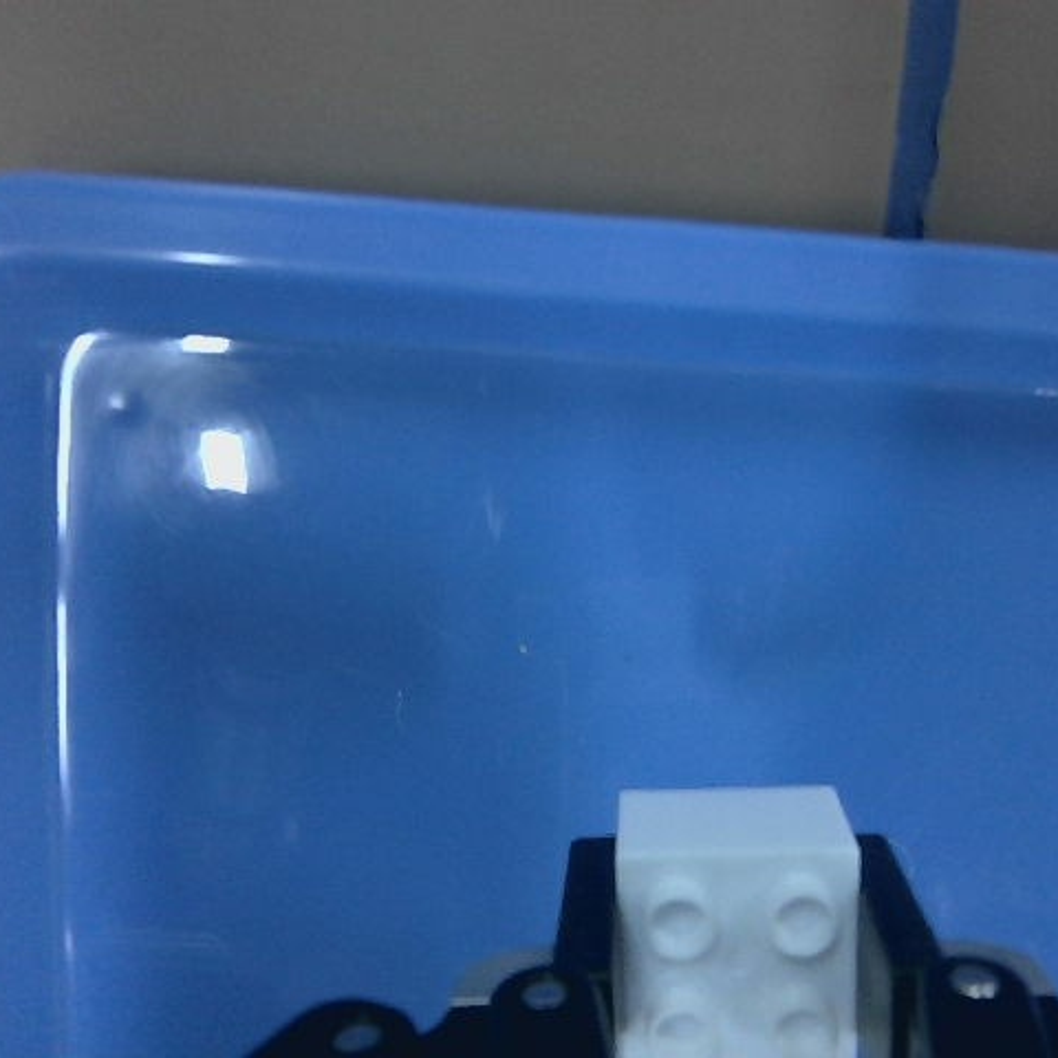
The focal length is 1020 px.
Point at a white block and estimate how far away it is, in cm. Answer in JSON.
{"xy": [737, 880], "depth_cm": 13.8}
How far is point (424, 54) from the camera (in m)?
0.193
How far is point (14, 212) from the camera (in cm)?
16.1
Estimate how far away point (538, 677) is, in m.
0.213
